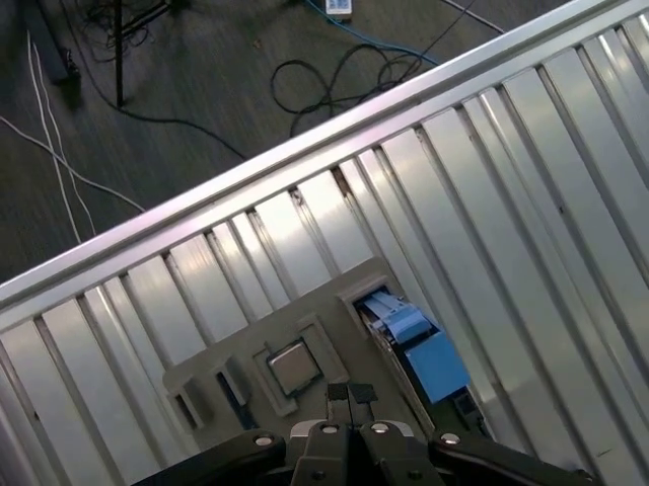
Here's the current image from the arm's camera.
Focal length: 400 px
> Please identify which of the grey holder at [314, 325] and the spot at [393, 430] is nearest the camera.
The spot at [393, 430]
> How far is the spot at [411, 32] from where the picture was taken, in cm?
120.9 cm
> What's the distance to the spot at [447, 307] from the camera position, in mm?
341 mm
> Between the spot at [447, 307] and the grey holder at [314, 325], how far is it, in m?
0.114 m
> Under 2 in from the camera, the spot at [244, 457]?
No
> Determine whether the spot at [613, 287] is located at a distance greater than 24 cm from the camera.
Yes
